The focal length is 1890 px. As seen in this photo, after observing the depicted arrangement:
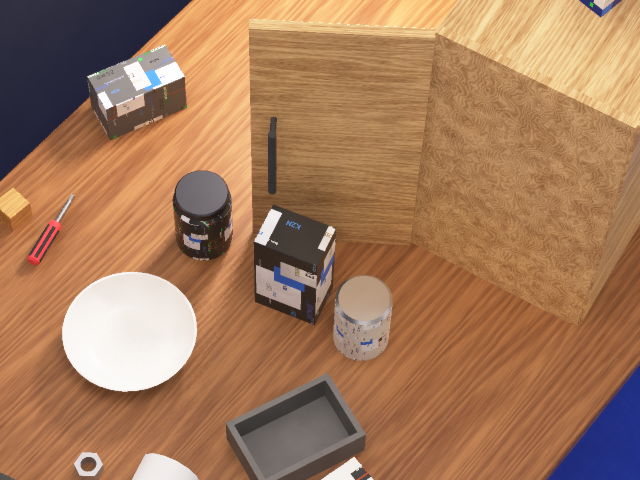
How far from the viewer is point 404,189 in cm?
247.2

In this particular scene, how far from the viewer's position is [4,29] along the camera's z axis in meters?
2.859

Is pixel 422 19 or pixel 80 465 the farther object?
pixel 422 19

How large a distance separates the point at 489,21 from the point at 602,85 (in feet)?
0.502

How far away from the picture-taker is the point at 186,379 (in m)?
2.490

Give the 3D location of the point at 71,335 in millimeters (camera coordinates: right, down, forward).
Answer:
(-327, 126, 2491)

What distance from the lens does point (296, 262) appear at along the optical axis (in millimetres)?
2408

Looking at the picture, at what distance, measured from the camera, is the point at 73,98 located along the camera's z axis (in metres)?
3.172

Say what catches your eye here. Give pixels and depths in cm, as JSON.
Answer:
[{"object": "bowl", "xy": [129, 331], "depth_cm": 252.0}, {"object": "box", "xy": [137, 92], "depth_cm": 262.3}]

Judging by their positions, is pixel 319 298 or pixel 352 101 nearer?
pixel 352 101

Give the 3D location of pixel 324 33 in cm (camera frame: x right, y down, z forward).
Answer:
(0.5, -23.8, 218.6)

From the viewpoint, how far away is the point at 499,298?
8.402 ft

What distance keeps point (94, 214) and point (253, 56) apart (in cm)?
48.3

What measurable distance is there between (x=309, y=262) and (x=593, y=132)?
424 millimetres

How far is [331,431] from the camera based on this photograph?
2.454 meters

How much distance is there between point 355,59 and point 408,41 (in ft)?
0.238

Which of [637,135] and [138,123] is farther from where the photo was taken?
[138,123]

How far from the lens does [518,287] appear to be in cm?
254.2
